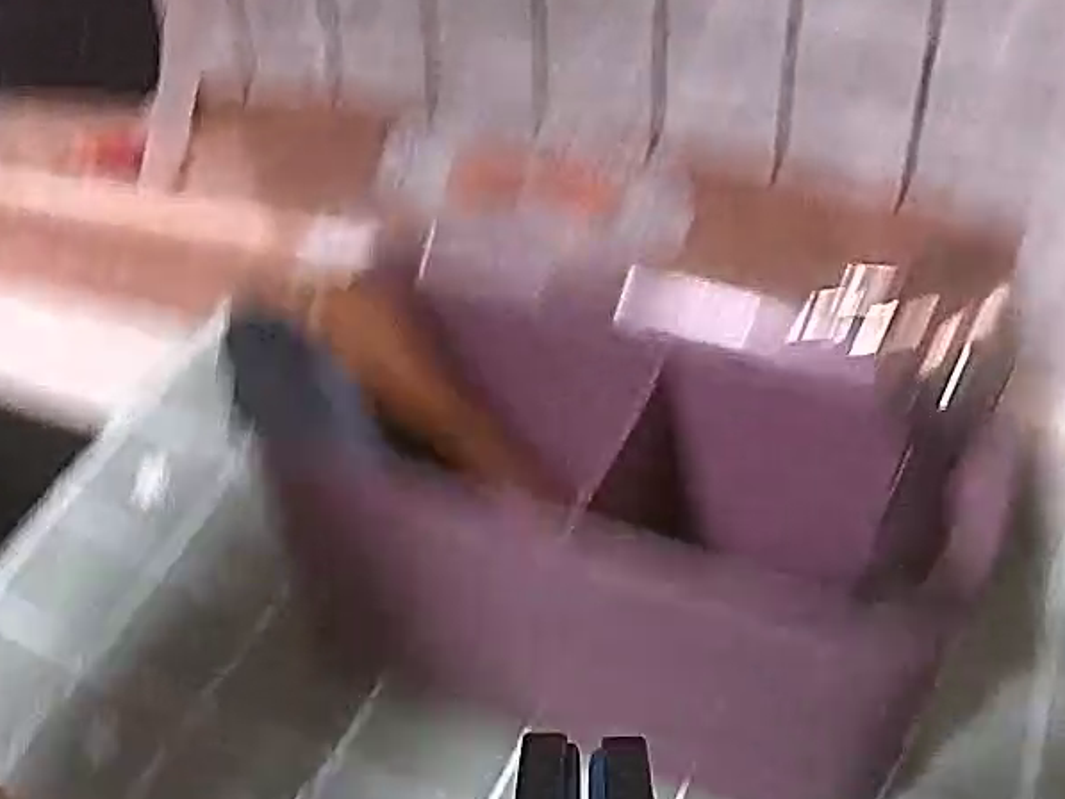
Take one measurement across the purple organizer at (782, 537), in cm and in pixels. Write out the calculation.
True size ≈ 15.6 cm
Opposite edges: (304, 444), (954, 633)
Size in pixels = √((954 - 304)² + (633 - 444)²) = 677 px
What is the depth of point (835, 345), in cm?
28.4
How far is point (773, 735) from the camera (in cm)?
26.2
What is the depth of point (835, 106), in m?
0.307
